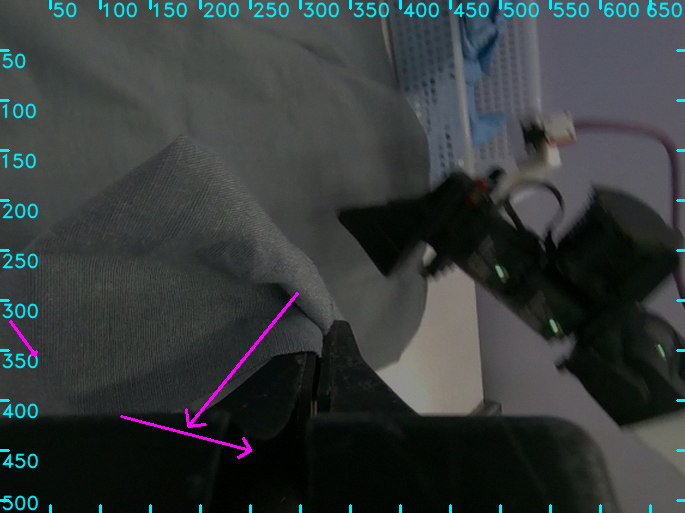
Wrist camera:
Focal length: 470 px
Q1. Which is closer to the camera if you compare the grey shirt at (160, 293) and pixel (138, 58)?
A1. The grey shirt at (160, 293)

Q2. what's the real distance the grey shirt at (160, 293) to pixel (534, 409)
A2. 836 millimeters

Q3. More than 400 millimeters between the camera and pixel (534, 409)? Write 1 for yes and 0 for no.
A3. 1

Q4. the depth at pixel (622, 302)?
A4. 331 millimeters

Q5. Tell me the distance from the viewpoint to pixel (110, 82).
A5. 307 millimeters

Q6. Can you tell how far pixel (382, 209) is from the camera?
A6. 390 millimeters

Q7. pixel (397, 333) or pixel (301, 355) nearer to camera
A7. Pixel (301, 355)

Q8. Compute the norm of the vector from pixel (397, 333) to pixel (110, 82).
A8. 422 millimeters

